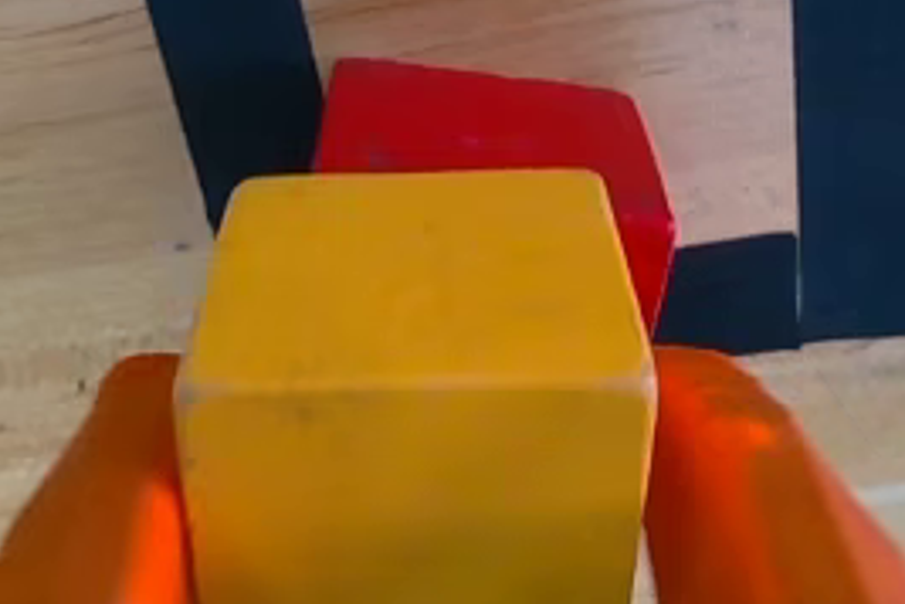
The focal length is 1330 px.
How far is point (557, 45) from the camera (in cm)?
17.4
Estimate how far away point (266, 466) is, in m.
0.116
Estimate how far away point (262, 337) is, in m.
0.118
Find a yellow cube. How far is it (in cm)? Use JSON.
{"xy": [415, 429], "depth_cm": 11.4}
